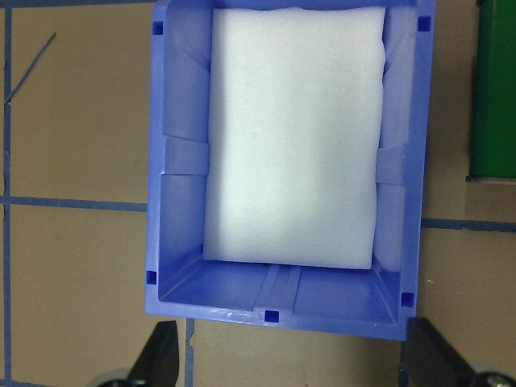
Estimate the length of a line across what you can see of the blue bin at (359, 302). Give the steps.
Actual size ~ 19.9 cm
Edges: (150, 157), (422, 170)
Size in pixels = sqrt((422 - 150)**2 + (170 - 157)**2) = 272 px
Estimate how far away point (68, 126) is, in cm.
44.7
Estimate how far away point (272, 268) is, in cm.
37.7
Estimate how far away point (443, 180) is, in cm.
38.4
